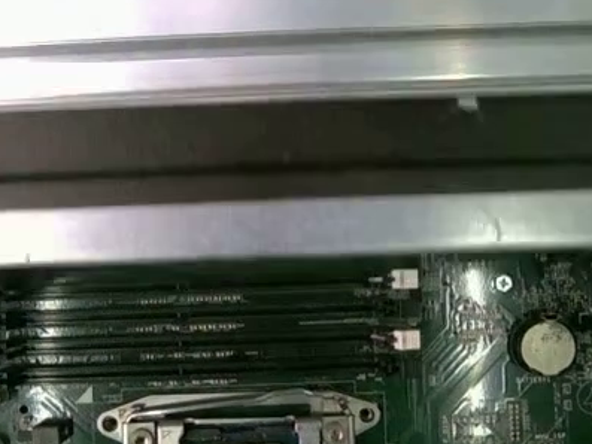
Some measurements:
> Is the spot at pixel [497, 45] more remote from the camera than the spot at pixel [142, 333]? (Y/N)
Y
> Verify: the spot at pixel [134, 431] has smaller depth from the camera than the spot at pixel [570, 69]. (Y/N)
Y
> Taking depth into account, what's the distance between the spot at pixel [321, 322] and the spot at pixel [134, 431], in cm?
8 cm
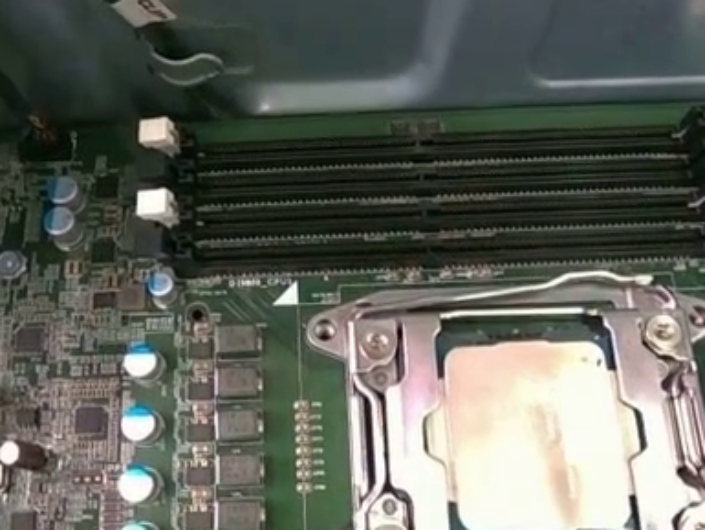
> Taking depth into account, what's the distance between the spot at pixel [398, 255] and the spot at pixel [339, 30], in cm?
6 cm
